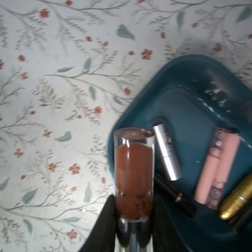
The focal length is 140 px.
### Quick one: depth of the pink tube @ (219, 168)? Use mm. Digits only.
199

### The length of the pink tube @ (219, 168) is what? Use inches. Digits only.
4.0

